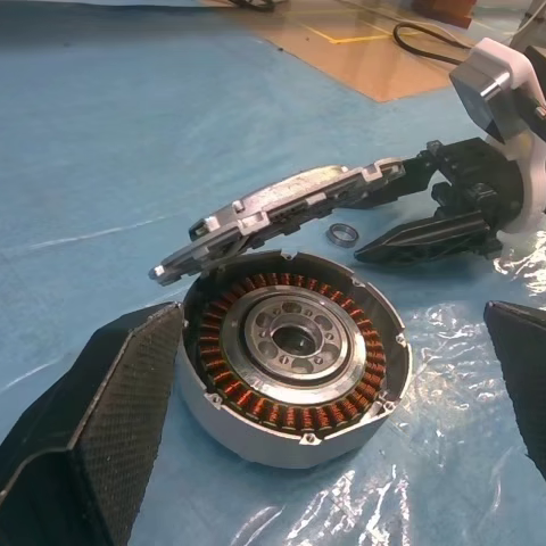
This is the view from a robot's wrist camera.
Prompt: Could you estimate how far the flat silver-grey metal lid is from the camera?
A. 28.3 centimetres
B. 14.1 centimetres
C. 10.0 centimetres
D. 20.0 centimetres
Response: B

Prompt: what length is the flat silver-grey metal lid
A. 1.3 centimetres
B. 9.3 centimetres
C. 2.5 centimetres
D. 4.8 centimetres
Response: B

